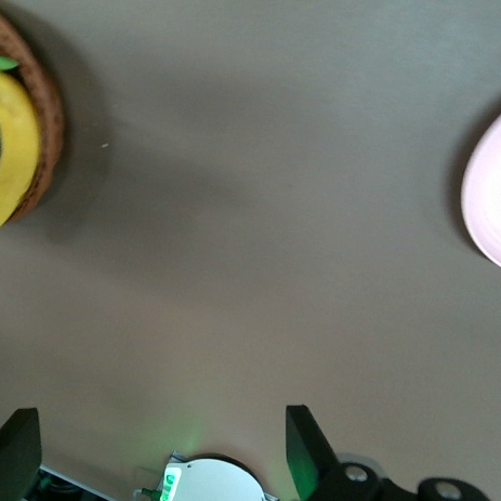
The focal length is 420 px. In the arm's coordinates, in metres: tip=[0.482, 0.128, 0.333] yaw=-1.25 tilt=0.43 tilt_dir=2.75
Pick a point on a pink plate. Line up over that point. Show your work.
Pink plate: at (499, 175)
Going straight down, the gripper lands at: (265, 190)
Gap right in the picture ≈ 0.212 m
Gap up in the picture ≈ 0.031 m
Picture right, in the arm's axes = (cos(yaw), sin(yaw)) = (cos(-1.25), sin(-1.25)) = (0.315, -0.949)
Picture up, in the arm's axes = (-sin(yaw), cos(yaw)) = (0.949, 0.315)
Move = gap right × picture right + gap up × picture up = 0.212 × (0.315, -0.949) + 0.031 × (0.949, 0.315) = (0.096, -0.191) m
New position = tip + move = (0.482, 0.128) + (0.096, -0.191) = (0.578, -0.063) m
Length of the move = √(0.096² + (-0.191)²) = 0.214 m
Lined up before the move (within 0.02 m)? 0.214 ≥ 0.02, so no
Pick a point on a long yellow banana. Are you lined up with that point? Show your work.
Long yellow banana: at (13, 113)
Going straight down, the gripper lands at: (265, 190)
Gap right in the picture ≈ -0.226 m
Gap up in the picture ≈ 0.087 m
Picture right, in the arm's axes = (cos(yaw), sin(yaw)) = (cos(-1.25), sin(-1.25)) = (0.315, -0.949)
Picture up, in the arm's axes = (-sin(yaw), cos(yaw)) = (0.949, 0.315)
Move = gap right × picture right + gap up × picture up = -0.226 × (0.315, -0.949) + 0.087 × (0.949, 0.315) = (0.011, 0.242) m
New position = tip + move = (0.482, 0.128) + (0.011, 0.242) = (0.493, 0.370) m
Length of the move = √(0.011² + 0.242²) = 0.242 m
Lined up (within 0.02 m)? 0.242 ≥ 0.02, so no
